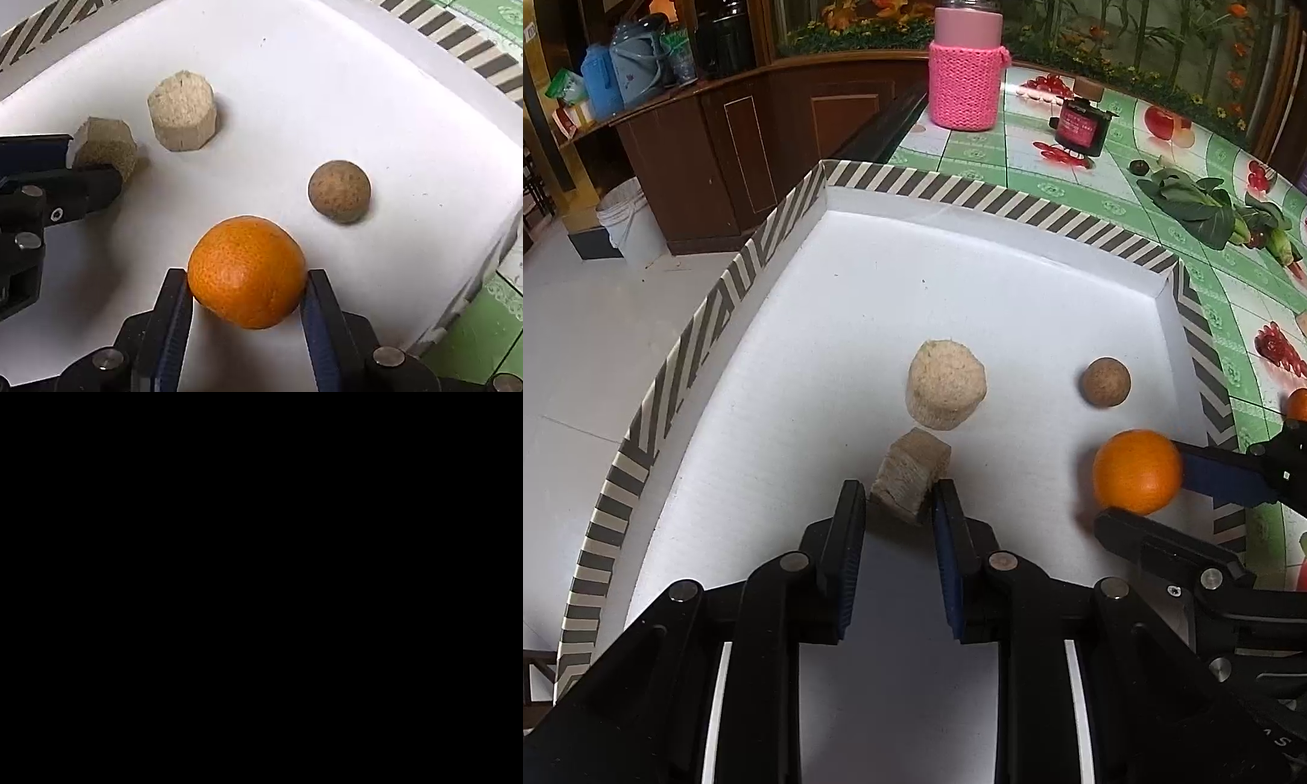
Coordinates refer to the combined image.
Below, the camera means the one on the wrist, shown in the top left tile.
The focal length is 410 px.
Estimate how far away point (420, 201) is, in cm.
15.1
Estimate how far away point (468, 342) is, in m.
0.122
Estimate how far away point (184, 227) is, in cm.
15.5
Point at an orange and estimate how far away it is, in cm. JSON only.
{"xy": [246, 272], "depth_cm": 10.4}
